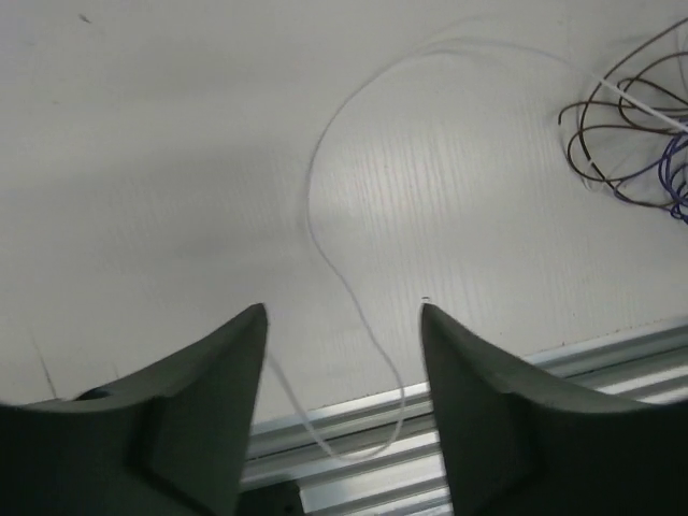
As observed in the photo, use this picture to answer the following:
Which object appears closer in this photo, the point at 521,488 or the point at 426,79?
the point at 521,488

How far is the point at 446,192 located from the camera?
0.910 ft

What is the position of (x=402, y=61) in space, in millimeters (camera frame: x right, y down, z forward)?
(45, -129, 259)

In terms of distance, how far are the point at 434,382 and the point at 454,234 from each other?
179mm

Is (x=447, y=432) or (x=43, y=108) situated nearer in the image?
(x=447, y=432)

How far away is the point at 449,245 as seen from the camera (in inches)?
11.20

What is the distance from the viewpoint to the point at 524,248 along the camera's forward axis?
0.952ft

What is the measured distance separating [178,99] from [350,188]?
0.383 ft

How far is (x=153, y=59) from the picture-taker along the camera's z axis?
24.5 centimetres

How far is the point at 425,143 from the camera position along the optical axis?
0.27 meters

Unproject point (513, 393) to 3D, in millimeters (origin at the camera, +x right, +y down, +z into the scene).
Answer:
(31, 22, 70)

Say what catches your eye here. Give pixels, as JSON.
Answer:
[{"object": "pale strand", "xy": [311, 215]}]

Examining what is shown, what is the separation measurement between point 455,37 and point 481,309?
0.18 metres

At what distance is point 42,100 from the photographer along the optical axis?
24.4 cm

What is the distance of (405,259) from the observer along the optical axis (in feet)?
0.93

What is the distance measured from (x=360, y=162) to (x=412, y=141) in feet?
0.12

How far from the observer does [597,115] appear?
278 millimetres

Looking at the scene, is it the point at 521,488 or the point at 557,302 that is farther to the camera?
the point at 557,302
